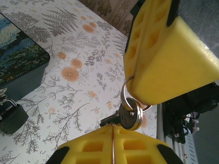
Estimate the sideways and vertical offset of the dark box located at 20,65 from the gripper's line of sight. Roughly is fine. 12cm left, then 2cm up
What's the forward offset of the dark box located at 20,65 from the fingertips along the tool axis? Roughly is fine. 9cm
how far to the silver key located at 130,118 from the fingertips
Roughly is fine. 3cm
